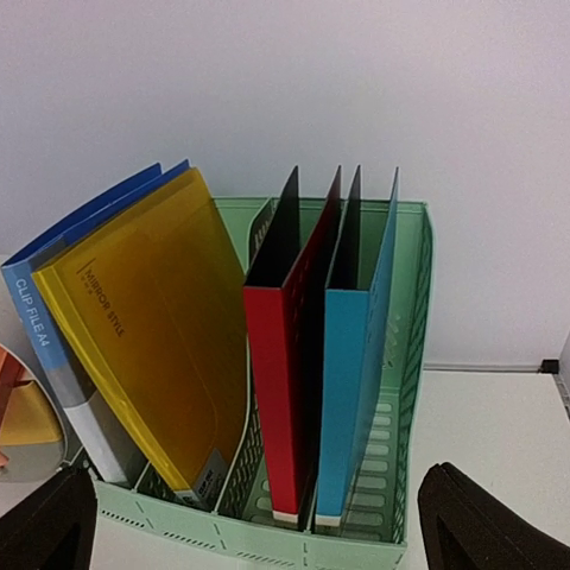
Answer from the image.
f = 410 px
Would shoving the yellow folder leftward bring it closer to the middle of the picture? -> no
From the camera's view, which side of the yellow folder, right or left, is farther from the gripper? -> left
